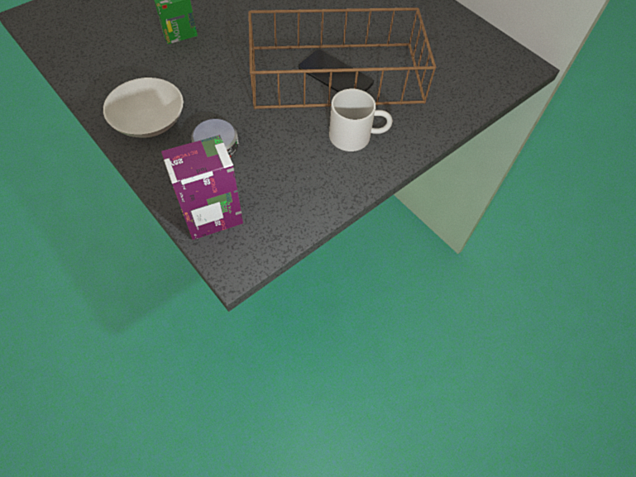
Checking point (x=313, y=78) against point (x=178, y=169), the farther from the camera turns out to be point (x=313, y=78).
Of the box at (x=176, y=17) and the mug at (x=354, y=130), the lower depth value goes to the mug.
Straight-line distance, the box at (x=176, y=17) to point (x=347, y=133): 0.473 m.
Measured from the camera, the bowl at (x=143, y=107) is 1.001 m away.
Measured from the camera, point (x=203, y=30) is 1.133 m away.
